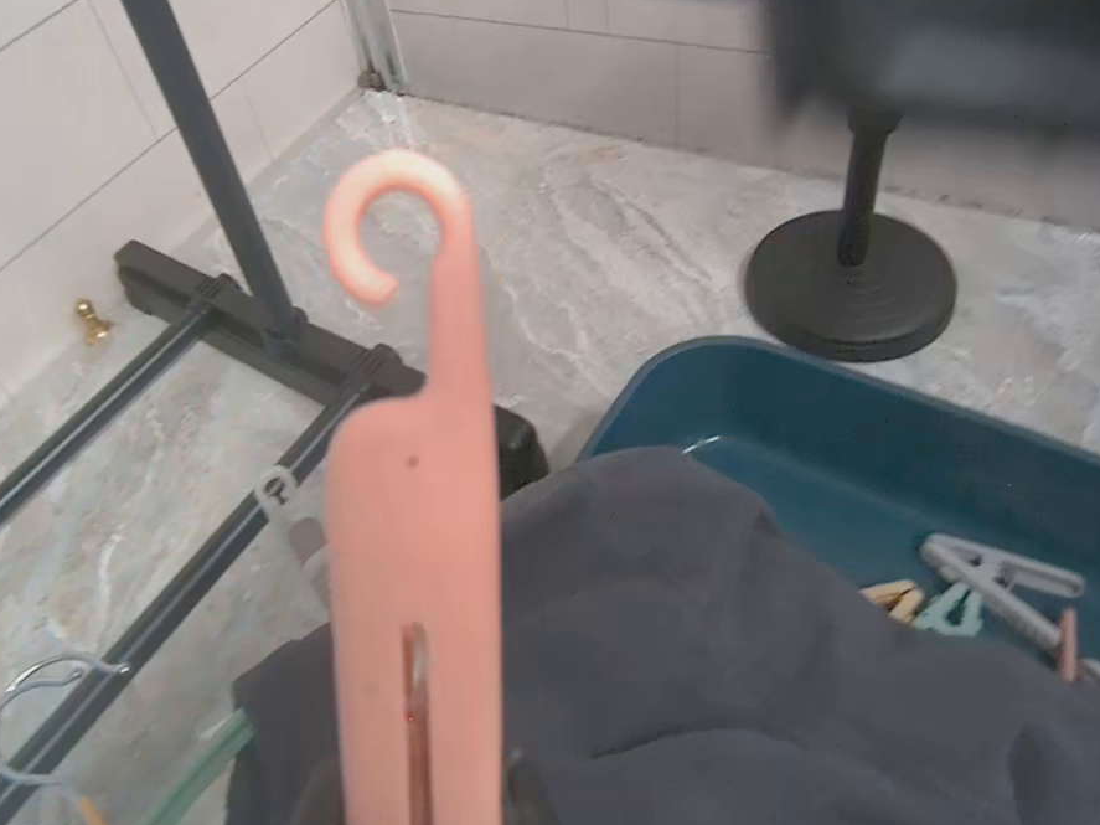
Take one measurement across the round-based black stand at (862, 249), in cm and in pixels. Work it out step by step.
Physical size: about 10.1 cm
Opposite edges: (812, 212), (952, 316)
Size in pixels = sqrt((952 - 812)^2 + (316 - 212)^2) = 174 px
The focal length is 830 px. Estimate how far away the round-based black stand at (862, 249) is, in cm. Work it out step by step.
Distance = focal length * physical size / size in pixels = 830 * 10.1 / 174 = 48.2 cm
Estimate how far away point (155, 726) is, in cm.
41.7
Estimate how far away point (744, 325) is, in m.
0.499
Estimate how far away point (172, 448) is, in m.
0.539
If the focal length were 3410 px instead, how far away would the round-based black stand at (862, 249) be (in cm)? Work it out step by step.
Distance = focal length * physical size / size in pixels = 3410 * 10.1 / 174 = 197.9 cm
